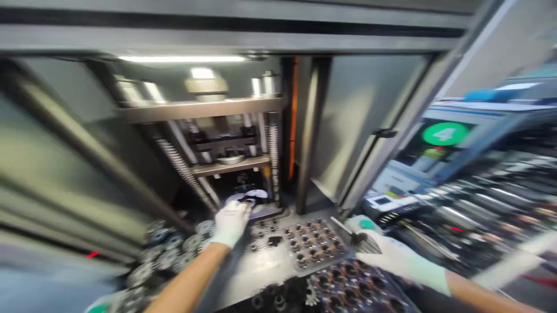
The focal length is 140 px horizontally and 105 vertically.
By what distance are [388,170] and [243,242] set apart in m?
1.112

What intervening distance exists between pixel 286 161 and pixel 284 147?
8.7 centimetres

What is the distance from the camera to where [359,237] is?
34.4cm

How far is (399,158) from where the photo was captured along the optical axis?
0.910m

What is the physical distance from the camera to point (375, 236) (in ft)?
1.075

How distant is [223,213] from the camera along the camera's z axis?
15.00 inches

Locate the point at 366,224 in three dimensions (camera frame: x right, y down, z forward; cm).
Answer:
(29.3, 29.1, 43.6)

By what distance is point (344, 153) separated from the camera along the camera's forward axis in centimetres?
48.3

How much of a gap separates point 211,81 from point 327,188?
66.4 centimetres

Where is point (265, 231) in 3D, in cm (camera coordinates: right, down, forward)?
(-3.3, 36.3, 49.4)

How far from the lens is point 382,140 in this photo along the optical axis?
283 millimetres

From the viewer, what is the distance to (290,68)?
0.336 metres

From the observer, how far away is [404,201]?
1.770 ft

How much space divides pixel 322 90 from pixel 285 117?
0.178 meters

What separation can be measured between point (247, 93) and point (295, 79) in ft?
0.519

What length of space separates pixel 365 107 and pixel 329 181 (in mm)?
416

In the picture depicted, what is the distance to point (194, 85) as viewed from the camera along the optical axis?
237 millimetres

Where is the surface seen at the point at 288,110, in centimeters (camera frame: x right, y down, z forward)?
(4.0, -18.2, 40.7)
